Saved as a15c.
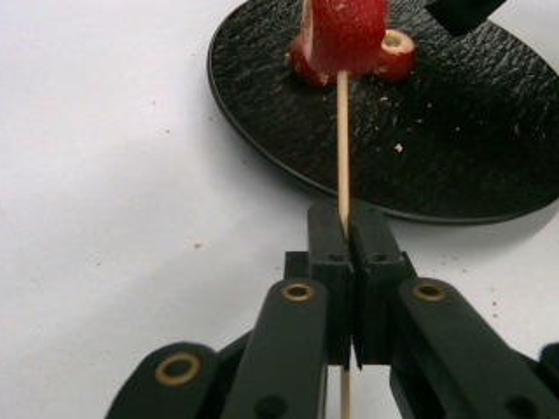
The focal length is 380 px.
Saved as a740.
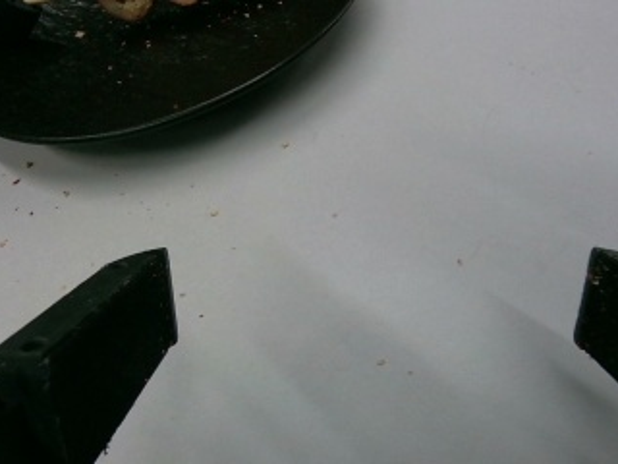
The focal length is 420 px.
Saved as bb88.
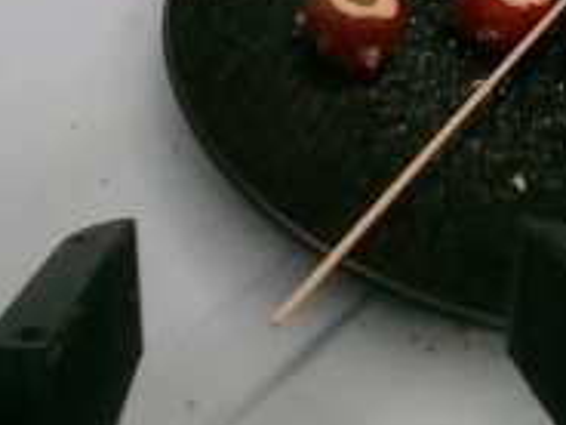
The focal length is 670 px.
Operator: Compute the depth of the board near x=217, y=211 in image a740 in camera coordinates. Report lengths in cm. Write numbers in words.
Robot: Sixteen centimetres.
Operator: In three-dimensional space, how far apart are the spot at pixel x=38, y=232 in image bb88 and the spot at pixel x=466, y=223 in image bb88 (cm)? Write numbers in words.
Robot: Eleven centimetres.
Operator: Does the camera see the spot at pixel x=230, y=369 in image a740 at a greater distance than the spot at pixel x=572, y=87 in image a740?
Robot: Nope.
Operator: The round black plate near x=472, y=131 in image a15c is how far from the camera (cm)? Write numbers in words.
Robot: Twenty centimetres.
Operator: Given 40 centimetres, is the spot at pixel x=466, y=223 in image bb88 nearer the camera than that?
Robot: Yep.
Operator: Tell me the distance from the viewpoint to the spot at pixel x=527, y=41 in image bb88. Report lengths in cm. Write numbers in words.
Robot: Twenty-one centimetres.
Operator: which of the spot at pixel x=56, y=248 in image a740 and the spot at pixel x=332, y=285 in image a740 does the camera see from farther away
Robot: The spot at pixel x=56, y=248 in image a740.
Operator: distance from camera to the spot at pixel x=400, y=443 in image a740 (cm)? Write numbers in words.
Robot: Ten centimetres.
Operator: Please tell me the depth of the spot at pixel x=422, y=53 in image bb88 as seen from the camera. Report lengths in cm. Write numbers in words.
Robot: Twenty-two centimetres.
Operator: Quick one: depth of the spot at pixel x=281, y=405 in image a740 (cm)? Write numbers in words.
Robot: Eleven centimetres.
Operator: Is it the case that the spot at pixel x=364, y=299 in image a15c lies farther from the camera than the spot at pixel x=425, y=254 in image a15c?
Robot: Nope.
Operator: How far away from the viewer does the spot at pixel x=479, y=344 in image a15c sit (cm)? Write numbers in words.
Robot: Five centimetres.
